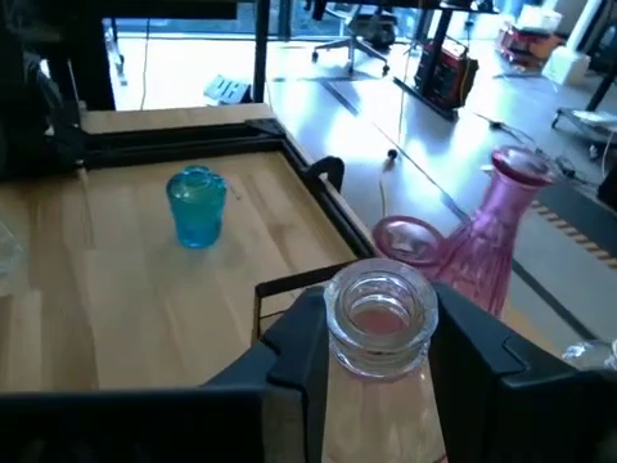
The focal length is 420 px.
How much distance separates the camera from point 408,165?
244.8cm

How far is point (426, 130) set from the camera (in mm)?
2830

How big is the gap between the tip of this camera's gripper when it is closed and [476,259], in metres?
0.153

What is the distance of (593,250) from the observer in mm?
2061

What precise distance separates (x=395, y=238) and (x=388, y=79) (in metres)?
3.565

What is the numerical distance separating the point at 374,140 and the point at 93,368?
7.875 ft

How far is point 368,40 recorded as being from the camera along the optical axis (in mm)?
3422

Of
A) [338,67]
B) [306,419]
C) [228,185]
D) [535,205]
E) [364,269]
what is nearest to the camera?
[306,419]

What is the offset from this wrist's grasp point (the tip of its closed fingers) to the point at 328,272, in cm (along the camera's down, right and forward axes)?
(0.9, -0.4, 17.2)

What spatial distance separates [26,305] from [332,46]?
346.3cm

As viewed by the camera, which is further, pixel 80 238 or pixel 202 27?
pixel 202 27

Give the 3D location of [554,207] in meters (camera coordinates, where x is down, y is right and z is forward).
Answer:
(-0.137, 1.420, 2.305)

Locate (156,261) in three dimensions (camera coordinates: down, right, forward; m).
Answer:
(0.036, -0.182, 0.514)

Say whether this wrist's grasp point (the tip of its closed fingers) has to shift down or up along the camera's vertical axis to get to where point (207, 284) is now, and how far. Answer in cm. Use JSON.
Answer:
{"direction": "down", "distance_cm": 4.4}

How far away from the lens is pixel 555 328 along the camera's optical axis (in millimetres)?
1625

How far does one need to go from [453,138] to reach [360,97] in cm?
76.5

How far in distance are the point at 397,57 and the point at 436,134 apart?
1141 mm

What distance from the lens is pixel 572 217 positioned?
2.251 m

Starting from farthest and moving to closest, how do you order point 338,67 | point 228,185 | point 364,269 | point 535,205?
point 338,67
point 535,205
point 228,185
point 364,269

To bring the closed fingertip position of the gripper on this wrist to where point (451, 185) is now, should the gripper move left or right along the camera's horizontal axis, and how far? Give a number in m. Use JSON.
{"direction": "right", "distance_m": 0.805}

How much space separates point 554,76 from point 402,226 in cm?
485.8

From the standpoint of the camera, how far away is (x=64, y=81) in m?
0.915

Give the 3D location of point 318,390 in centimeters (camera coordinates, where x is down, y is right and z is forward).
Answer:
(2.8, 0.2, 7.4)

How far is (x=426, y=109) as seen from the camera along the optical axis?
3.096 metres

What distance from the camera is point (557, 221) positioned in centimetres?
220.8

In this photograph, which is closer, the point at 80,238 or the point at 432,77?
the point at 80,238

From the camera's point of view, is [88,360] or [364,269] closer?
[364,269]
